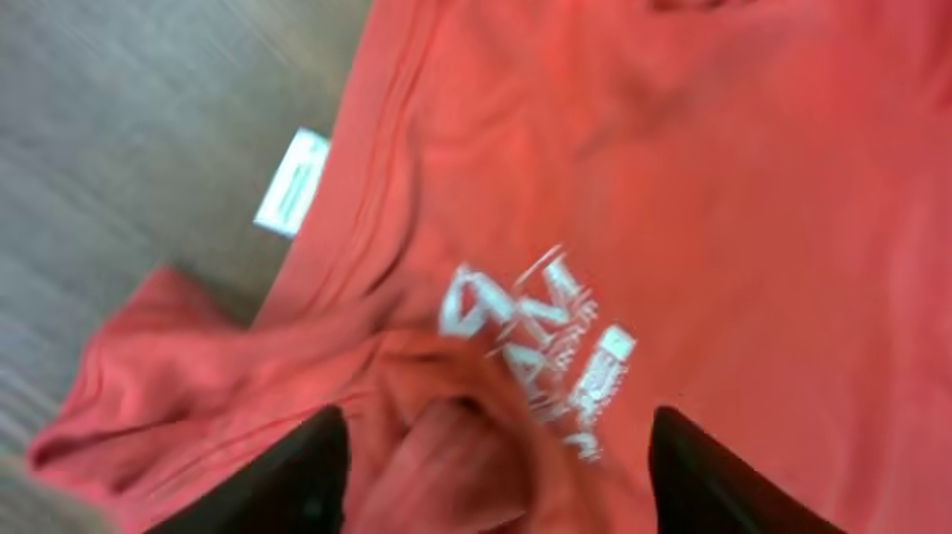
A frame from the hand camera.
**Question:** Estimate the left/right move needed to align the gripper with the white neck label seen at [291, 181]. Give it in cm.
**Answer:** left 7 cm

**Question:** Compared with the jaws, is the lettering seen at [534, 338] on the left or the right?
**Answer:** right

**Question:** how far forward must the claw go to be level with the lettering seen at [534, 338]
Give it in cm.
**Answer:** approximately 10 cm

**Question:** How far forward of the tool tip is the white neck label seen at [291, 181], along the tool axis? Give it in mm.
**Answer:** approximately 99 mm

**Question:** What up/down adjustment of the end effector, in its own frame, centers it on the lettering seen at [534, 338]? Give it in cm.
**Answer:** down 5 cm

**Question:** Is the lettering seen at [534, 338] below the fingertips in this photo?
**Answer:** no

